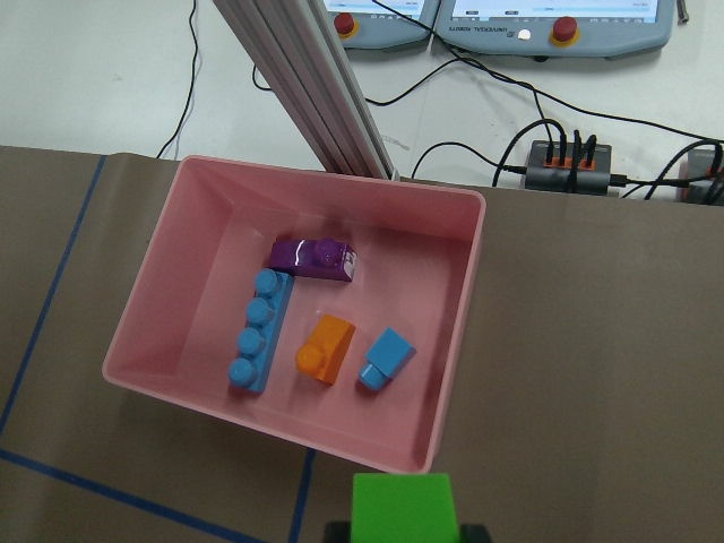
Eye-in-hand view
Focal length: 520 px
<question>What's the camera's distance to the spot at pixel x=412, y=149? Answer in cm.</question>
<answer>72.6 cm</answer>
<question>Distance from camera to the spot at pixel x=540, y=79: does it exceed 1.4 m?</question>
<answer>no</answer>
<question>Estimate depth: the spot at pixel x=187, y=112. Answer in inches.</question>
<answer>33.9 in</answer>
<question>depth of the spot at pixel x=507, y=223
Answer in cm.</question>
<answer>54.5 cm</answer>
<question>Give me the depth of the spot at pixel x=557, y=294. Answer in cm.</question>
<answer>51.0 cm</answer>
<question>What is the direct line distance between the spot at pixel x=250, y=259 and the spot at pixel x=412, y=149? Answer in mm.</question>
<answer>277 mm</answer>
